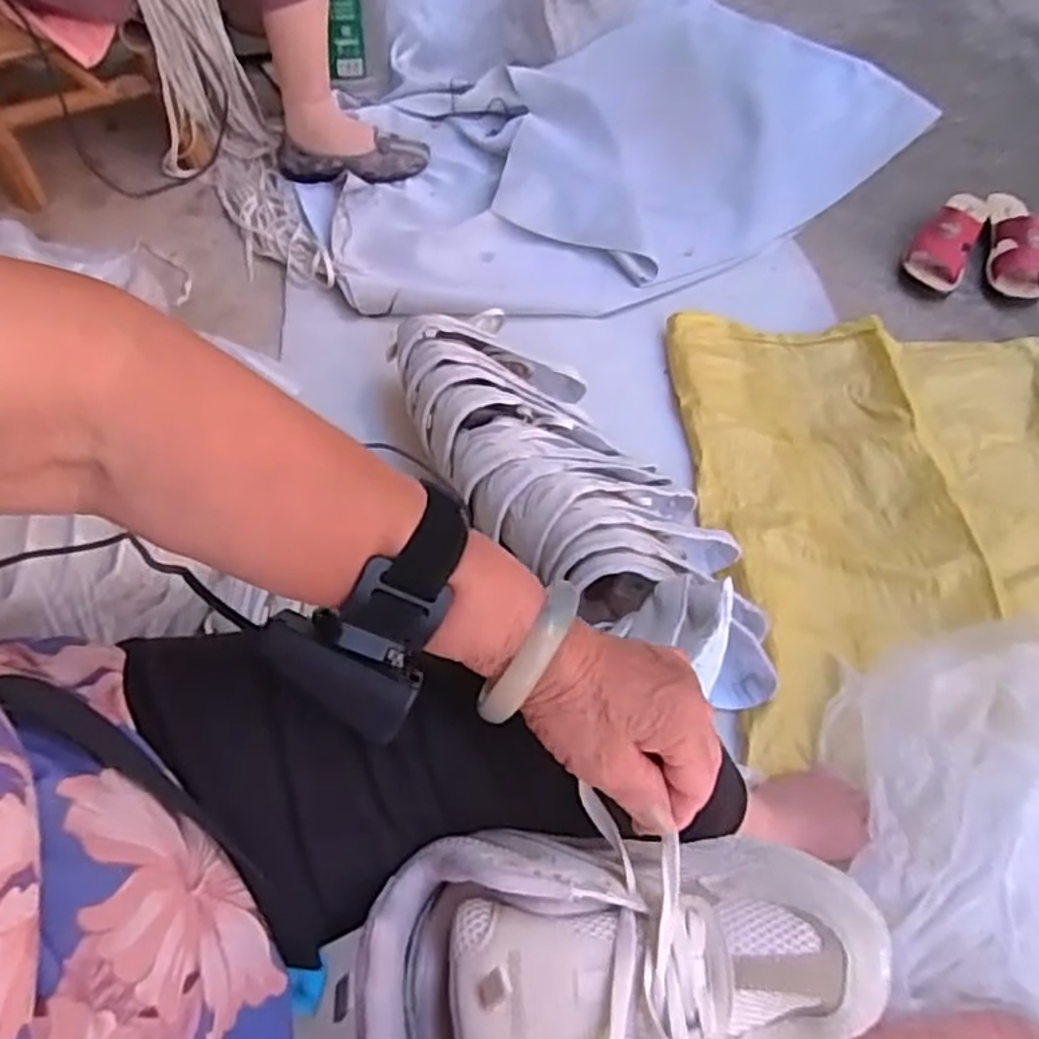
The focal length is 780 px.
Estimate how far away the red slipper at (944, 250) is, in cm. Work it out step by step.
Edge pixels: (969, 194), (923, 286)
True span parallel to the image plane ≈ 15.7 cm
Apparent span = √((969 − 923)² + (286 − 194)²) = 103 px
Depth = focal length × true span ÷ apparent span = 780 × 15.7 ÷ 103 = 118.9 cm
